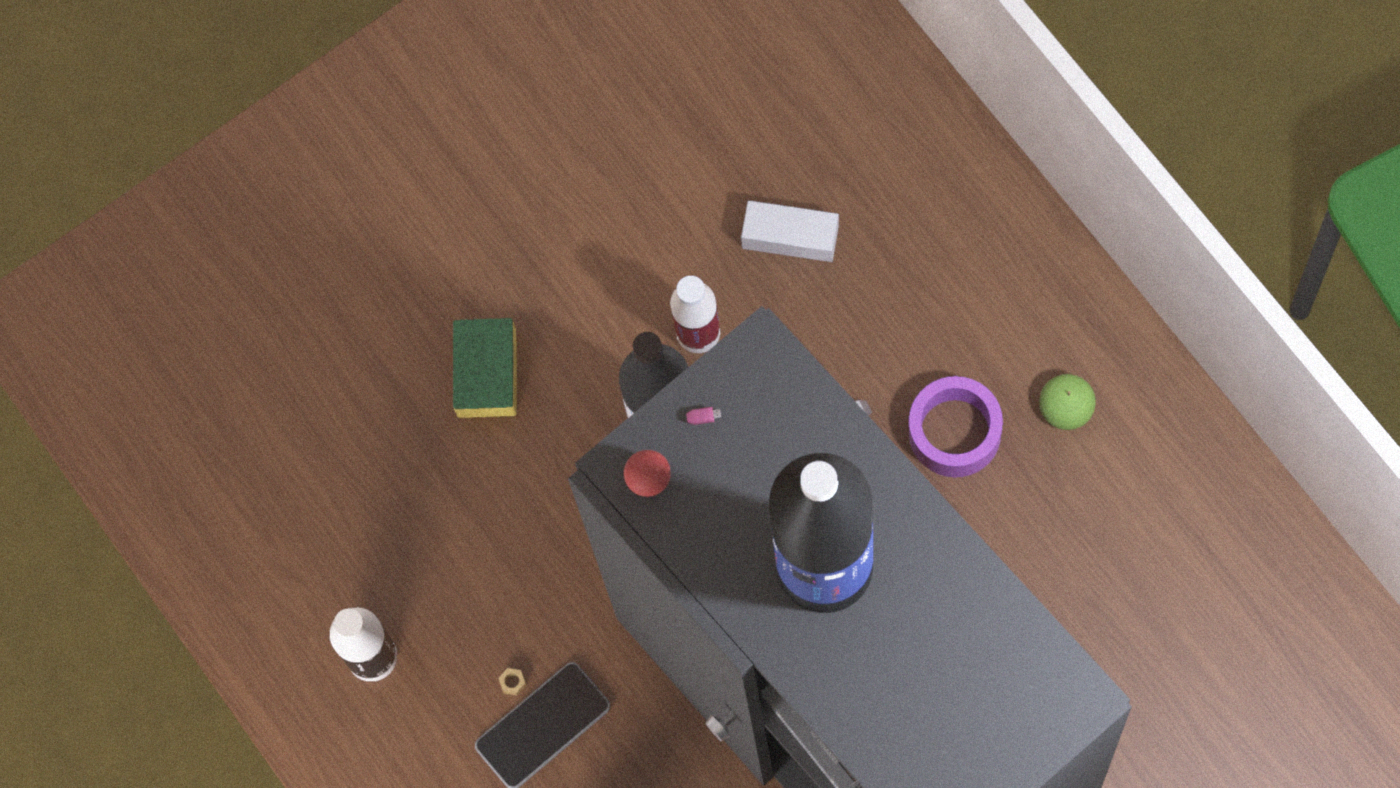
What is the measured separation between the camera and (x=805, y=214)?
3760 mm

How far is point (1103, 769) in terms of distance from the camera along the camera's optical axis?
329.1 centimetres

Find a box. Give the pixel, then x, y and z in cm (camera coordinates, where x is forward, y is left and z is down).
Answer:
(790, 231), at (375.6, -10.1, -18.2)

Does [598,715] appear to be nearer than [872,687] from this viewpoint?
No

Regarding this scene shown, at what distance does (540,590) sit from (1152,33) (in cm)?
152.4

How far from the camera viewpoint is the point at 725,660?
121.03 inches

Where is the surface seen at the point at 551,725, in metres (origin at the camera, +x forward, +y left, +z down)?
(3.644, 0.161, 0.360)

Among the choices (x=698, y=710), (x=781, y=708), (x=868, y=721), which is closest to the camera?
(x=868, y=721)

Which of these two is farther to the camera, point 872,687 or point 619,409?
point 619,409

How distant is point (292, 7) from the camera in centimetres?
483.5

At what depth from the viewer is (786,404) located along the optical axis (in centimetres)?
311.3

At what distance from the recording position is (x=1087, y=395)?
3673 mm

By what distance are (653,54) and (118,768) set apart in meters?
1.337

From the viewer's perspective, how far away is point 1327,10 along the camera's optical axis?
4751 millimetres

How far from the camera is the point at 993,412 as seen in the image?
367.6 centimetres

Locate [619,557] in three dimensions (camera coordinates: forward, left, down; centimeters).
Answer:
(321.3, 7.7, 15.7)

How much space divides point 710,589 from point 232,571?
83.9 cm

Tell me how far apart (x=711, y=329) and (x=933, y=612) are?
734 mm
